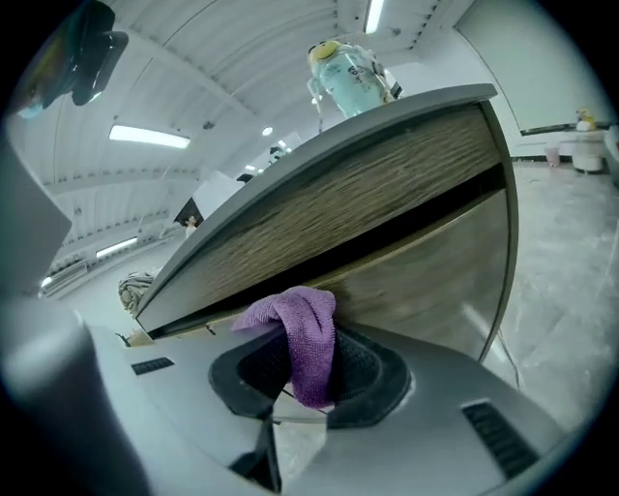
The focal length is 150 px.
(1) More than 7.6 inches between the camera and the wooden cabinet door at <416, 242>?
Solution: no
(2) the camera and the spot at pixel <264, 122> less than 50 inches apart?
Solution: no
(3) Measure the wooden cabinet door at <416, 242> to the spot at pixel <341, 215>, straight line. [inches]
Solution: 2.3 inches
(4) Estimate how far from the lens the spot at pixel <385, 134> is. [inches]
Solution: 2.8 inches
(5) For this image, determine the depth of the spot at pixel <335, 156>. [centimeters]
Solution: 8.0 centimeters
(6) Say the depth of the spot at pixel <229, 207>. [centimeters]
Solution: 9.8 centimeters
